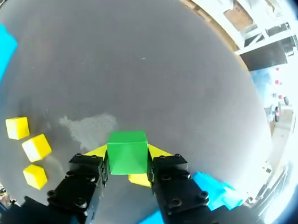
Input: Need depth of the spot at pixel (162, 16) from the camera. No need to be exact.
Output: Roughly 13 centimetres.
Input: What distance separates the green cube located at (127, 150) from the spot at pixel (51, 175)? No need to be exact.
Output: Just about 16 centimetres.
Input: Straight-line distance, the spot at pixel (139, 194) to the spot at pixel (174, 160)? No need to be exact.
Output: ~12 centimetres
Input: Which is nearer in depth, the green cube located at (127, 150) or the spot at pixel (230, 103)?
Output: The green cube located at (127, 150), it seems.
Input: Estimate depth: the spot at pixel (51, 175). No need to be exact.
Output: The spot at pixel (51, 175) sits about 13 centimetres away.
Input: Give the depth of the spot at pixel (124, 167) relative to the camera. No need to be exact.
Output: Roughly 9 centimetres from the viewpoint.
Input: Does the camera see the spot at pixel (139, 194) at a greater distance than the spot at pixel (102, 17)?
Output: Yes.
